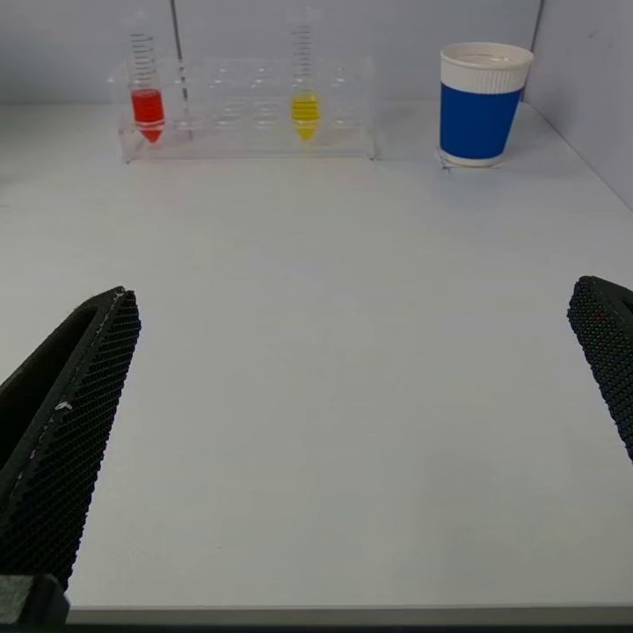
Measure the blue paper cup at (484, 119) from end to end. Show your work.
Physical size ≈ 11.1 cm
Opposite edges: (484, 166), (486, 43)
Size in the image = sqrt((486 - 484)^2 + (166 - 43)^2) = 123 px
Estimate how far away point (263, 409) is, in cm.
28.7
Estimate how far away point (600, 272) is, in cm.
38.1
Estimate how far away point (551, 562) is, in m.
0.22
